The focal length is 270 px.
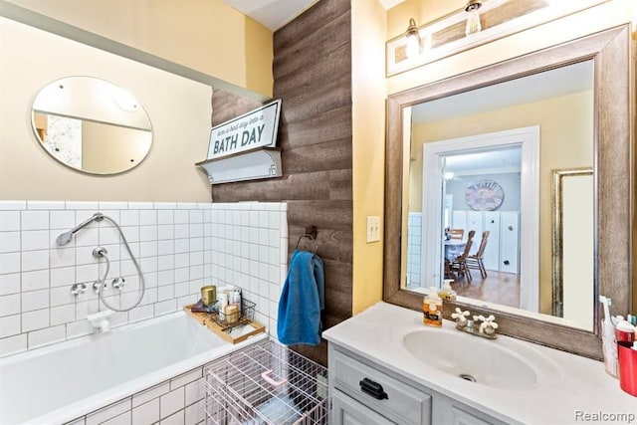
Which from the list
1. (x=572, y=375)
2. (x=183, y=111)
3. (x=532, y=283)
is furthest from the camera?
(x=183, y=111)

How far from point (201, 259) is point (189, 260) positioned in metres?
0.10

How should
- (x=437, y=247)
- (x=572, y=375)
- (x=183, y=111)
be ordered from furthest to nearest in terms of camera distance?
(x=183, y=111), (x=437, y=247), (x=572, y=375)

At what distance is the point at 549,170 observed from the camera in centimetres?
107

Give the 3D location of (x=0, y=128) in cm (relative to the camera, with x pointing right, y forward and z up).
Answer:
(-187, 158, 49)

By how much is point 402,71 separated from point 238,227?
1.48m

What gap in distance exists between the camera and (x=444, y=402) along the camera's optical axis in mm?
813

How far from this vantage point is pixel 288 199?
1.63 m

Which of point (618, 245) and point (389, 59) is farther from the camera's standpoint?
point (389, 59)

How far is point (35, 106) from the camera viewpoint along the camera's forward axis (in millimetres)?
1680

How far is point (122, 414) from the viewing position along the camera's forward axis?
1.23m

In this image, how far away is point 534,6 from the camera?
3.47ft

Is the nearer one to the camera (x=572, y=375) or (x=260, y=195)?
(x=572, y=375)

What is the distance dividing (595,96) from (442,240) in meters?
0.78

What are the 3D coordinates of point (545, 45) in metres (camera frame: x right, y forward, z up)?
(0.88, 1.03, 0.64)

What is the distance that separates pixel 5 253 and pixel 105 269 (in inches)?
18.5

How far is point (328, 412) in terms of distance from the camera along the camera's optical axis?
1160 millimetres

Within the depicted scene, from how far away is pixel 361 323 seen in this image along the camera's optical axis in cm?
123

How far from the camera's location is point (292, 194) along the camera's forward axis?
160 centimetres

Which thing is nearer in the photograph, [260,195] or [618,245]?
[618,245]

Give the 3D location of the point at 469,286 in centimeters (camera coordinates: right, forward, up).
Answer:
(71, 126, -35)

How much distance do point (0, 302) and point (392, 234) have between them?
7.23 ft

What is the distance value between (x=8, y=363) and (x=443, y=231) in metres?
2.44
